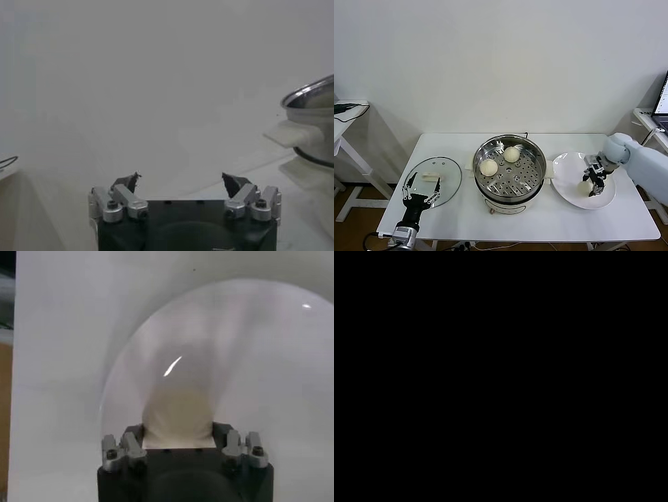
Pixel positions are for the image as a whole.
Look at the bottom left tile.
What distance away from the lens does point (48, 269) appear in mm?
261

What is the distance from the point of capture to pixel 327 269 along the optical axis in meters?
0.251

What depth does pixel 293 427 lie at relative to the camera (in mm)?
257

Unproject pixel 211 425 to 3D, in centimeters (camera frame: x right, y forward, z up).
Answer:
(4.5, 22.4, -5.0)

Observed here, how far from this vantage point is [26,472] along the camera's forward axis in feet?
0.881

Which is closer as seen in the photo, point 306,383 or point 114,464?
point 114,464

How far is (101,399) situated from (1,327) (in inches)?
30.99

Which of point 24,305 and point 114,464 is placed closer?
point 114,464

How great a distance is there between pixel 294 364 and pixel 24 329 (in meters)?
0.314

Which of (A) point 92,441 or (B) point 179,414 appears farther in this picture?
(A) point 92,441

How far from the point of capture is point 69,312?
0.859 feet

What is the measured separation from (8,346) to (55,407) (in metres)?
0.999

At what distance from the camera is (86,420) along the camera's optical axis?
0.265m

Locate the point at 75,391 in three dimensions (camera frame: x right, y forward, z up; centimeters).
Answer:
(-10.8, 26.4, -1.7)

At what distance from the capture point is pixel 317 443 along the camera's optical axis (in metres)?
0.256

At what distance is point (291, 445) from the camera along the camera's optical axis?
0.259 meters

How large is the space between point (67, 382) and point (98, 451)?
90mm

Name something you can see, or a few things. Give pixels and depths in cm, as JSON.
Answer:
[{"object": "baozi", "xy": [176, 418], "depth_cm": 22.4}]
